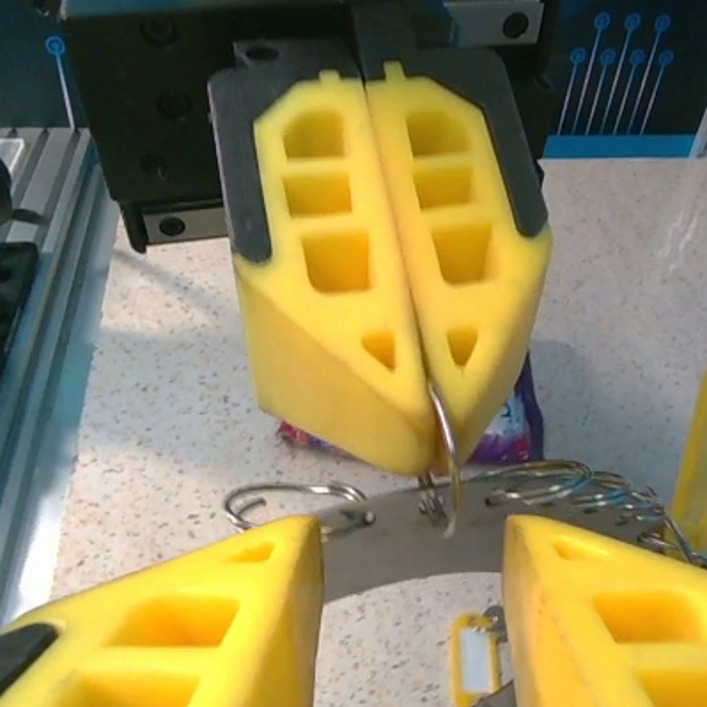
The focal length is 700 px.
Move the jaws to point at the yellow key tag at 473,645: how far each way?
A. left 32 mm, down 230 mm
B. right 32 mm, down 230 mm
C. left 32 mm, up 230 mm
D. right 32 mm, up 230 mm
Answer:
B.
